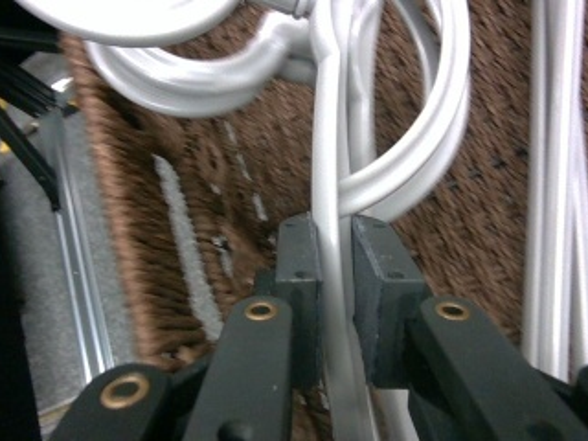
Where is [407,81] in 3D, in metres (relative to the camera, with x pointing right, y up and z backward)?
(0.062, 0.075, -0.216)

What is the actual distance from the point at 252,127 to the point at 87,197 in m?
1.03

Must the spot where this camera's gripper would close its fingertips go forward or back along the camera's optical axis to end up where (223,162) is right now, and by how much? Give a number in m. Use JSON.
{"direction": "forward", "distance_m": 0.080}

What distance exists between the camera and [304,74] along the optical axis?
119 mm

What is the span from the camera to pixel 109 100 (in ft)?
0.41

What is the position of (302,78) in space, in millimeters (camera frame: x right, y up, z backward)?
(3, 43, -120)

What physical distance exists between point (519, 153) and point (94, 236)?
3.550ft

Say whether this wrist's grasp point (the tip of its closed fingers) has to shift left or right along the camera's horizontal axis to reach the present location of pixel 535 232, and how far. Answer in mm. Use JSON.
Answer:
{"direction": "right", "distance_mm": 94}

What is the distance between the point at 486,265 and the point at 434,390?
13.3 centimetres

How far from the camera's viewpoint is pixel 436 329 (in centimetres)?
6.4

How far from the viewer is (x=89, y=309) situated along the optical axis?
3.268ft

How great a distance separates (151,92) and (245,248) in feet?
0.27

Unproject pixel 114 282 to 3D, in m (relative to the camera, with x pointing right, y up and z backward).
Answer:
(-0.449, -0.155, -1.002)

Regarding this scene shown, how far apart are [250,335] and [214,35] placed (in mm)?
244

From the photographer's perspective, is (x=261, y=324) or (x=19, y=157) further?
(x=19, y=157)

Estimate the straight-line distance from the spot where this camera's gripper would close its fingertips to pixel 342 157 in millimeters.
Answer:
27

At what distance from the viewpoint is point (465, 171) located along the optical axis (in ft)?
0.64

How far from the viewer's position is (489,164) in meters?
0.19

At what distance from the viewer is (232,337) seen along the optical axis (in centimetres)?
6.5

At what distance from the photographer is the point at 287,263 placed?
0.08 meters

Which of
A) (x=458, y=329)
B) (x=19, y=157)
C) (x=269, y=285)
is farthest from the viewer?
(x=19, y=157)

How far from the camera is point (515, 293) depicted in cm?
17.5

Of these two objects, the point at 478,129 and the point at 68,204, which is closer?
the point at 478,129

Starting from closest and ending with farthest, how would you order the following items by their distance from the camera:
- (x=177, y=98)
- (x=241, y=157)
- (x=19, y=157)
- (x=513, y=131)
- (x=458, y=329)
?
(x=458, y=329) → (x=177, y=98) → (x=513, y=131) → (x=241, y=157) → (x=19, y=157)

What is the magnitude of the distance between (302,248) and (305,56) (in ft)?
0.20

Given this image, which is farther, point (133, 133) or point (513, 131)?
point (513, 131)

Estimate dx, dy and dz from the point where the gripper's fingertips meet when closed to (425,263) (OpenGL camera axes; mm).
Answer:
(51, -13, -75)
